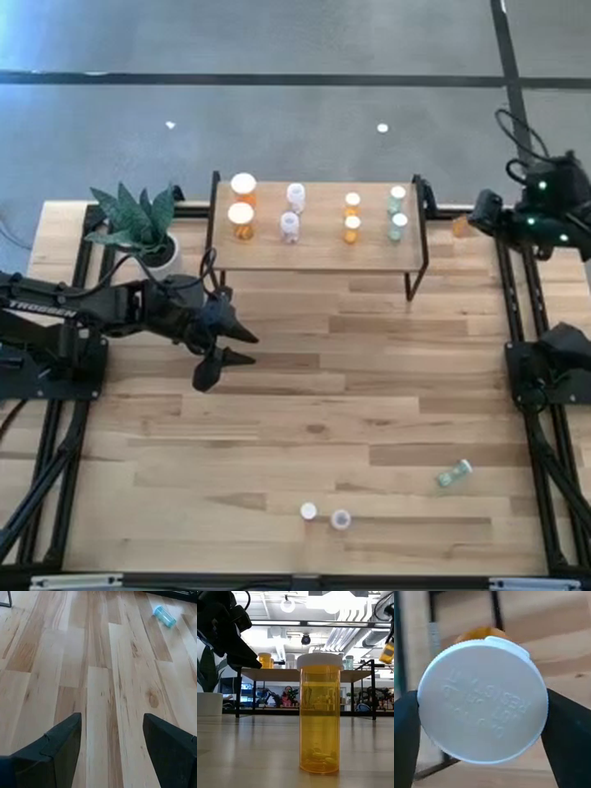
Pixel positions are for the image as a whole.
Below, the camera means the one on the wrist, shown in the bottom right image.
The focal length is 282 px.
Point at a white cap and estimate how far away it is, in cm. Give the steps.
Pixel: (482, 701)
Edge pixels: (471, 640), (495, 763)
Size in the image = √((495 - 471)² + (763 - 640)²) = 125 px
True size ≈ 4.4 cm
Distance from the camera = focal length · true size / size in the image = 282 · 4.4 / 125 = 9.9 cm
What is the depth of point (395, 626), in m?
0.207
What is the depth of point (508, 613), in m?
0.350
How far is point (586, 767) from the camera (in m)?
0.072
